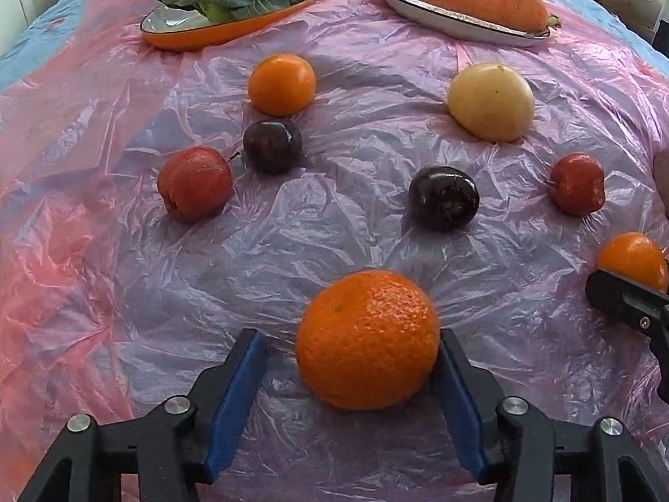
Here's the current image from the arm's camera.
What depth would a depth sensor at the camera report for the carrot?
26.2 cm
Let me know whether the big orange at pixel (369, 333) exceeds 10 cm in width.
no
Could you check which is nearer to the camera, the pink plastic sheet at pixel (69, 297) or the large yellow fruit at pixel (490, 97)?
the pink plastic sheet
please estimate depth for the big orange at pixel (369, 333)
9.3 cm
